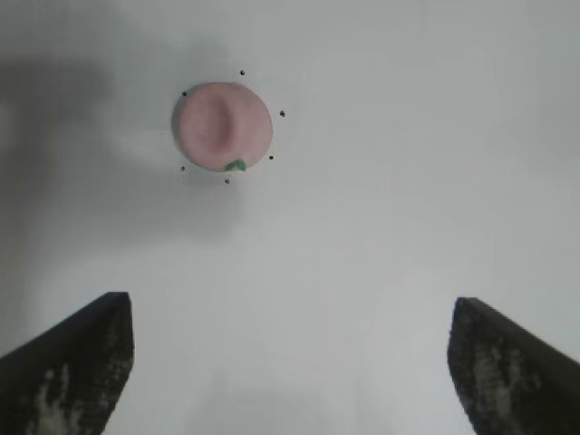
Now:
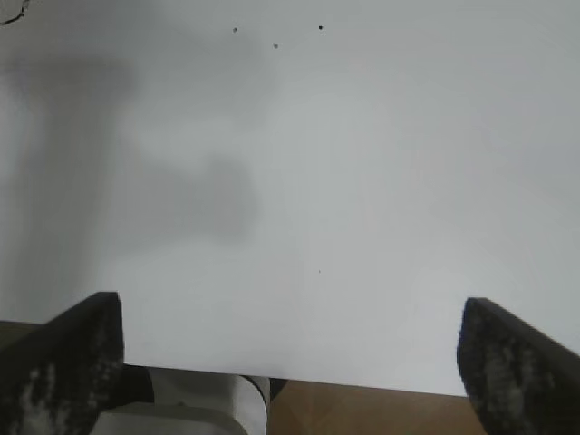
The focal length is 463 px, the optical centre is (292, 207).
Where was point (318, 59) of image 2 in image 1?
[294, 248]
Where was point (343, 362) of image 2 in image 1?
out of view
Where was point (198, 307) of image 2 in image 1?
out of view
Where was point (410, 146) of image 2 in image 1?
[395, 351]
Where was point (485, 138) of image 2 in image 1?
hidden
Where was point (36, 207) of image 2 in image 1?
out of view
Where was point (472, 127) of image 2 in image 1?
hidden
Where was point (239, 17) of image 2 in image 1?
[200, 197]
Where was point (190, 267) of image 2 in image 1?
out of view
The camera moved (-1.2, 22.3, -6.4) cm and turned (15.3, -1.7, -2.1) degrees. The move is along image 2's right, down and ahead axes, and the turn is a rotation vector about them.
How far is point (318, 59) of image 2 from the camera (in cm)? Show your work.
Same point in image 1: (294, 248)
Lens distortion: small
Without the rotation = (294, 248) rotated by (-15.3, 1.7, 2.1) degrees = (304, 379)
Shift in y = 379 - 59 = 320 px
Pixels from centre = 379 - 207 = 172 px
Depth = (focal length · move down - pixels from centre · move ahead) / shift = (463 · 22.3 - 172 · (-6.4)) / 320 = (10324.9 - (-1100.8)) / 320 = 11425.7 / 320 = 35.7 cm
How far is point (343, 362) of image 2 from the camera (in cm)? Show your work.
Same point in image 1: out of view, so can't triangulate
Depth by eye ≈ 30.1 cm
